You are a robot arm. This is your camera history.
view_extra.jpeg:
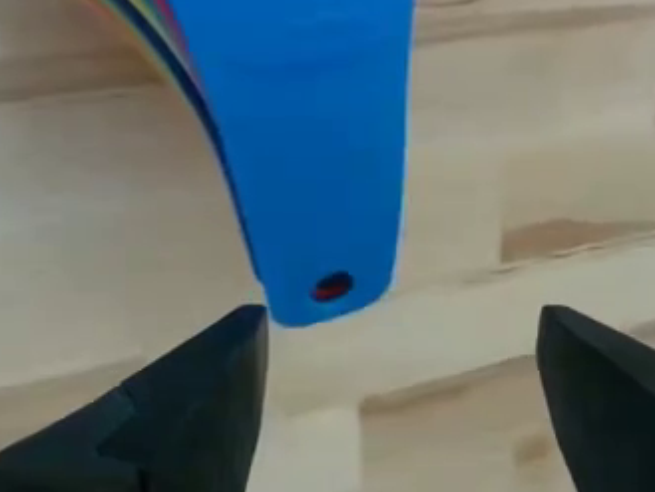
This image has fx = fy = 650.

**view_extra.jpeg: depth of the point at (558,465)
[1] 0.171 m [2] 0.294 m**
[2] 0.294 m

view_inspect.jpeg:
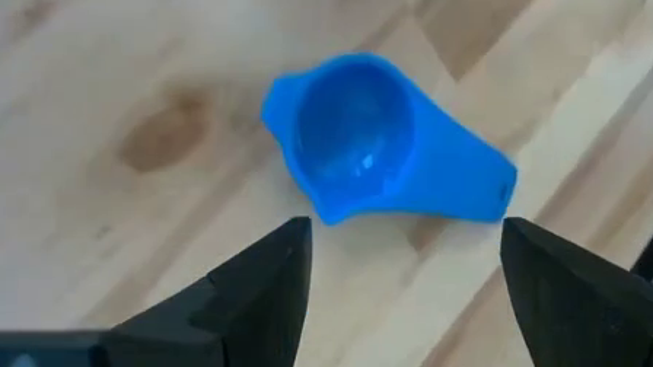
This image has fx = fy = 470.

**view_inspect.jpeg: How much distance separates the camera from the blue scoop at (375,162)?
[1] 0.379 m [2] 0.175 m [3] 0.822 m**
[2] 0.175 m

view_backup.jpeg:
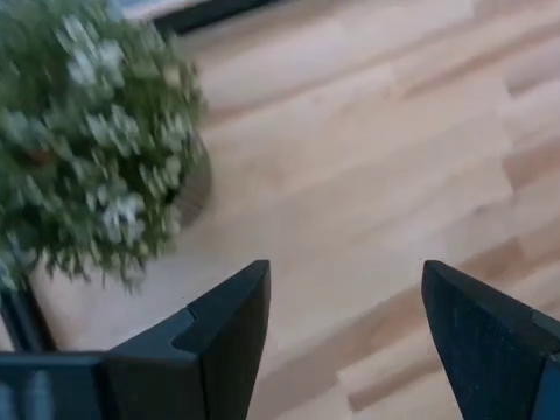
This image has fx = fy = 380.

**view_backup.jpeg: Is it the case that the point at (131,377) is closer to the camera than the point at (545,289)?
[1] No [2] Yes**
[2] Yes

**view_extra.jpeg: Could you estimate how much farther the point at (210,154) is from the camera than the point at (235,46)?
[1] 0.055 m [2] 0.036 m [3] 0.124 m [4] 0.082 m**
[4] 0.082 m

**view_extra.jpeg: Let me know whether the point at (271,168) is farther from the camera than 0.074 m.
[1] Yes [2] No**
[1] Yes

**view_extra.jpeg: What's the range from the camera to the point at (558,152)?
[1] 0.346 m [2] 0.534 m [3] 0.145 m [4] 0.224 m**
[4] 0.224 m

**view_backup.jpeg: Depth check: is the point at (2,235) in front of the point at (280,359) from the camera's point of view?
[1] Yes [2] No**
[1] Yes

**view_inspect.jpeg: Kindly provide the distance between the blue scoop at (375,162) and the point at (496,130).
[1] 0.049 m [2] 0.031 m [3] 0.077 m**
[3] 0.077 m

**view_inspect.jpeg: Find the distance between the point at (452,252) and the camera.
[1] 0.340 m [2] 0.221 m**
[2] 0.221 m

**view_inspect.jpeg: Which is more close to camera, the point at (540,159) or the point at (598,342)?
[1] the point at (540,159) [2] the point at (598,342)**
[2] the point at (598,342)

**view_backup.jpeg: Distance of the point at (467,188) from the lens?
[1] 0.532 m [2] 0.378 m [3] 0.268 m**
[2] 0.378 m

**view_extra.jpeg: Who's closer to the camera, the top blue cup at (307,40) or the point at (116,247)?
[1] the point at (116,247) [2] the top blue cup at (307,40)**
[2] the top blue cup at (307,40)

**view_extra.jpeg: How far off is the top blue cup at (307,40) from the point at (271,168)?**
0.024 m

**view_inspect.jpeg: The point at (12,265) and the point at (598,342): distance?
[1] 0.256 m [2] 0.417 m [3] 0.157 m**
[3] 0.157 m

